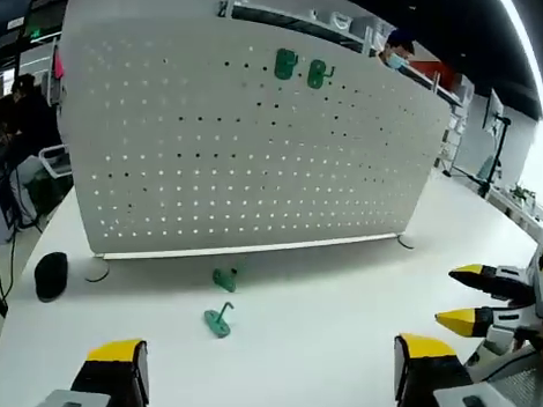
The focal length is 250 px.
Along the camera's viewing axis, the point at (386, 97) is 37.2cm out.
The point at (277, 171) appears at a camera distance of 38.2cm.
From the lens, the point at (112, 197) is about 30.8cm away.
By my estimate, the point at (298, 149) is 37.3cm from the camera.
